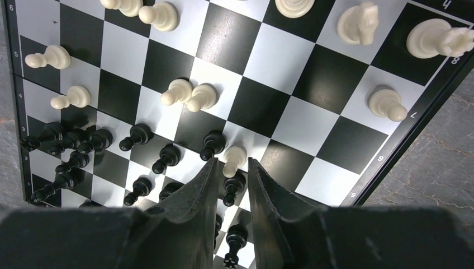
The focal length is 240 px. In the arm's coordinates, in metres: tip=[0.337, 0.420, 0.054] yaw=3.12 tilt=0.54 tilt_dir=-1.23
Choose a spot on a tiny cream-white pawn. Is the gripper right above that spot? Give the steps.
Tiny cream-white pawn: pixel (234, 154)
Where the gripper would land: (236, 156)
Offset right in the image ≈ -0.002 m
Offset up in the image ≈ 0.000 m
Image right, in the arm's axes = (cos(yaw), sin(yaw)) = (cos(3.12), sin(3.12)) = (-1.000, 0.022)
Image up, in the arm's axes = (-sin(yaw), cos(yaw)) = (-0.022, -1.000)
Move = offset right × image right + offset up × image up = -0.002 × (-1.000, 0.022) + 0.000 × (-0.022, -1.000) = (0.002, 0.000) m
New position = tip + move = (0.337, 0.420) + (0.002, 0.000) = (0.339, 0.420) m
Length of the move = √(0.002² + 0.000²) = 0.002 m
Lined up (within 0.02 m)? 0.002 < 0.02, so yes
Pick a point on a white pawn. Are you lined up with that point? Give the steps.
White pawn: pixel (55, 57)
Where the gripper would land: (236, 156)
Offset right in the image ≈ -0.123 m
Offset up in the image ≈ 0.061 m
Image right, in the arm's axes = (cos(yaw), sin(yaw)) = (cos(3.12), sin(3.12)) = (-1.000, 0.022)
Image up, in the arm's axes = (-sin(yaw), cos(yaw)) = (-0.022, -1.000)
Move = offset right × image right + offset up × image up = -0.123 × (-1.000, 0.022) + 0.061 × (-0.022, -1.000) = (0.122, -0.064) m
New position = tip + move = (0.337, 0.420) + (0.122, -0.064) = (0.459, 0.356) m
Length of the move = √(0.122² + (-0.064)²) = 0.138 m
Lined up (within 0.02 m)? 0.138 ≥ 0.02, so no
